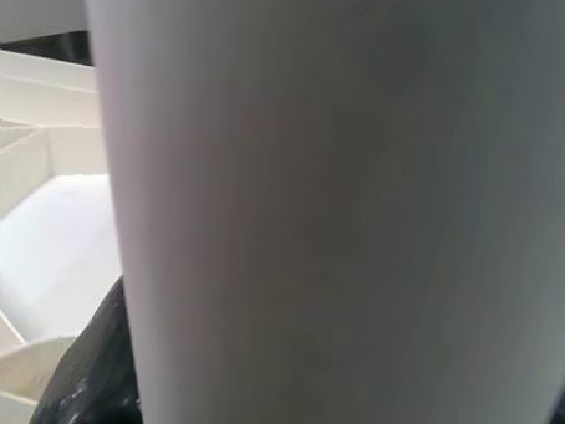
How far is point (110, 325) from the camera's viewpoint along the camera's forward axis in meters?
0.066

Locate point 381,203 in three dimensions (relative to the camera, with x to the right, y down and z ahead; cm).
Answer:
(0.9, -0.1, 4.8)

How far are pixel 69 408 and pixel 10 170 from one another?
0.247 metres

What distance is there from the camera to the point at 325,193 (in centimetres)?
4.7

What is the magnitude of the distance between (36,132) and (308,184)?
0.971ft

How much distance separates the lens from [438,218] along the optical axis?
49 mm

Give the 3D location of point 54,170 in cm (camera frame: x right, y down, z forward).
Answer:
(-13.8, -2.5, 29.4)

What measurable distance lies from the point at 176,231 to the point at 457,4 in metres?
0.034

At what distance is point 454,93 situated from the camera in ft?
0.145

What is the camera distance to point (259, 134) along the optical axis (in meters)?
0.046

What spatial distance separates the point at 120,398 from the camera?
6.0cm

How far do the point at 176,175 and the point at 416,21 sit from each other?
0.026m

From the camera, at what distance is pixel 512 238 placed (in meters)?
0.052

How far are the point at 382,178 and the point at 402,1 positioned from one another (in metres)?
0.015

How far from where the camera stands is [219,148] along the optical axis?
4.8 cm

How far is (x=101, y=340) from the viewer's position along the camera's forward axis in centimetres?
6.4

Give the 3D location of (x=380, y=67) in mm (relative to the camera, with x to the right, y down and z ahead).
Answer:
(8, -12, 43)
